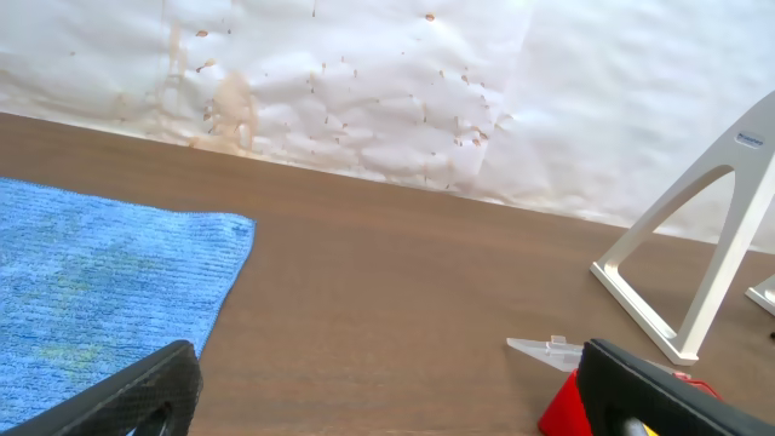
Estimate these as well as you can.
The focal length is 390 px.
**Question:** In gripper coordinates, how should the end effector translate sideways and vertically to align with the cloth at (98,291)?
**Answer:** 23.1 cm to the left / 11.2 cm down

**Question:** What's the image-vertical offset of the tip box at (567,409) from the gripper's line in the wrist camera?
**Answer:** 17.5 cm down

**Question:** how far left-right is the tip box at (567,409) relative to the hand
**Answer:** 12.8 cm to the right

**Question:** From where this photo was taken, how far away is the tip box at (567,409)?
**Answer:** 28.3 cm

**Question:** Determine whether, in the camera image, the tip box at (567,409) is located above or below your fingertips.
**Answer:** below

